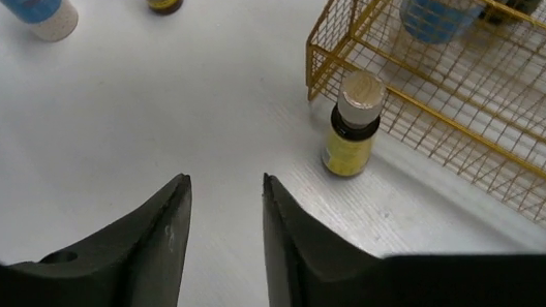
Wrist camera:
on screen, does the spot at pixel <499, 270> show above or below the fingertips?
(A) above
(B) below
(B)

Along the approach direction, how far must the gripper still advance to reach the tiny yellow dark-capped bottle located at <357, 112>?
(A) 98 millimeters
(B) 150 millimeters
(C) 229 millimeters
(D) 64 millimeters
(A)

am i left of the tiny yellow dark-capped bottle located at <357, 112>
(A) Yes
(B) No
(A)

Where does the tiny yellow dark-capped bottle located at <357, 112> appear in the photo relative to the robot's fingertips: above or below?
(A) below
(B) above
(B)

